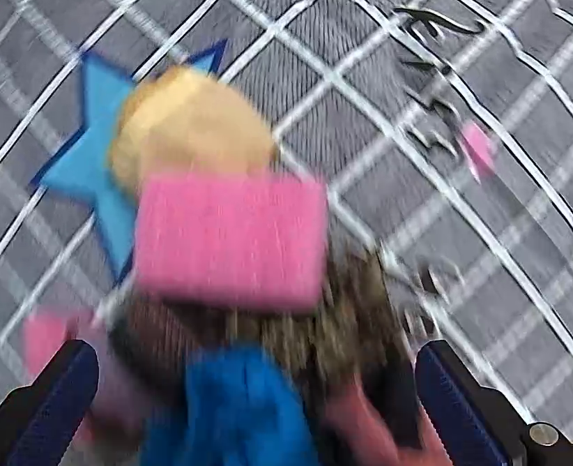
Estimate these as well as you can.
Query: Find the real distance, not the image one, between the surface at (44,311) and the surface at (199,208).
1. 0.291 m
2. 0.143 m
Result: 2.
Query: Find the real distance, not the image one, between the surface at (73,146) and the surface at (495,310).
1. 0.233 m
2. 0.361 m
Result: 1.
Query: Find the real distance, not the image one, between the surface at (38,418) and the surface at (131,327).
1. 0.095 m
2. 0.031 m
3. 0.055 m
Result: 1.
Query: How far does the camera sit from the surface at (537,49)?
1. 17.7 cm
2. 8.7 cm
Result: 1.
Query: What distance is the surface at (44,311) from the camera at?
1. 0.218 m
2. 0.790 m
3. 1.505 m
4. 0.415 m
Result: 1.
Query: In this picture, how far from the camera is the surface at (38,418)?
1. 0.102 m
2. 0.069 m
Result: 2.
